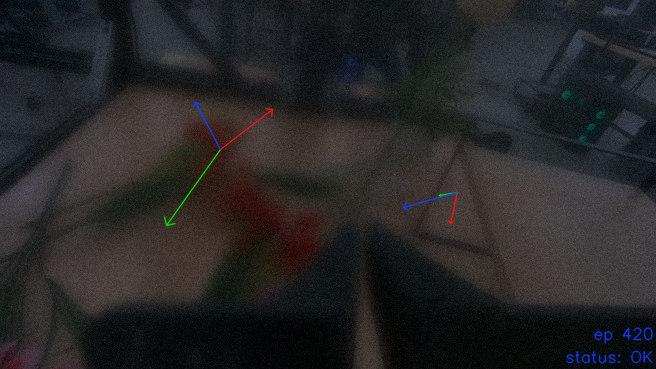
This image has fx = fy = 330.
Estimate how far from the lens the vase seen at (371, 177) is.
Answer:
30.9 cm
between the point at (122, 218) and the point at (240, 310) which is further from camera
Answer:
the point at (122, 218)
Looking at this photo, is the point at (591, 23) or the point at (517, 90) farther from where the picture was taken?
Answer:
the point at (517, 90)
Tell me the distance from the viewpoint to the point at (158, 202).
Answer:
38.6 cm
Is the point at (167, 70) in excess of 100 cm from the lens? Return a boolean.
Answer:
false
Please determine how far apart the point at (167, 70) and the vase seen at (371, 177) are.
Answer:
54.7 cm
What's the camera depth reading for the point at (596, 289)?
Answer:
22.1 cm
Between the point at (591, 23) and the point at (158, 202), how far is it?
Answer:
427.7 cm
